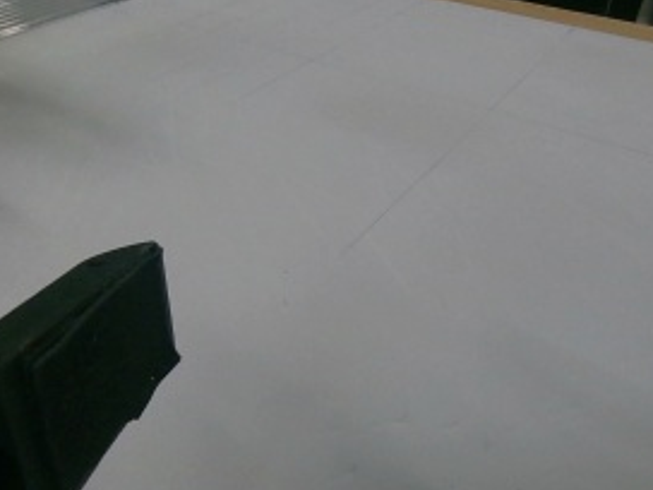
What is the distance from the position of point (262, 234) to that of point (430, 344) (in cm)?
8.0

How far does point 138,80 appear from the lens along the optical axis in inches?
12.33

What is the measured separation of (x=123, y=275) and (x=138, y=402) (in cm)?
1.9

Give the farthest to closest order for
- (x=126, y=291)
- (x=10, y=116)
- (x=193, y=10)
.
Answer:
(x=193, y=10)
(x=10, y=116)
(x=126, y=291)

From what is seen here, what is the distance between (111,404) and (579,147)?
233 millimetres

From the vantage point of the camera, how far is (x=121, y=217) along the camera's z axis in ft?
0.712

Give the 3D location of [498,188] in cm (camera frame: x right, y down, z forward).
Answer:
(7.4, -2.4, 21.8)

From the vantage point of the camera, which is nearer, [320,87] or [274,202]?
[274,202]

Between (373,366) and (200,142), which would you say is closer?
(373,366)

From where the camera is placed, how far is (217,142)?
256 mm

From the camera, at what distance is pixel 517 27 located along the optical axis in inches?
14.03

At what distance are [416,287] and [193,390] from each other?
7.8cm

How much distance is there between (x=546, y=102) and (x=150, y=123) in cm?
20.9

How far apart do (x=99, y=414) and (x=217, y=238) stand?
0.443 feet

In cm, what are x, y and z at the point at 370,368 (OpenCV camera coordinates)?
(1.4, 3.7, 15.6)

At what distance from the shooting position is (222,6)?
1.344 ft

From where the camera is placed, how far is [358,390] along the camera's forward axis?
151mm

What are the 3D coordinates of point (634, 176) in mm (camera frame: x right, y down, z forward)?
(138, -31, 219)

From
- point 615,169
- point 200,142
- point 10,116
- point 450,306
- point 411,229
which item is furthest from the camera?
point 10,116

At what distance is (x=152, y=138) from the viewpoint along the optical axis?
10.35 inches

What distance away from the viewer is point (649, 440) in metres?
0.132

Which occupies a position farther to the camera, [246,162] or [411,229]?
[246,162]

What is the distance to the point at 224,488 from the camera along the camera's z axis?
0.437 feet
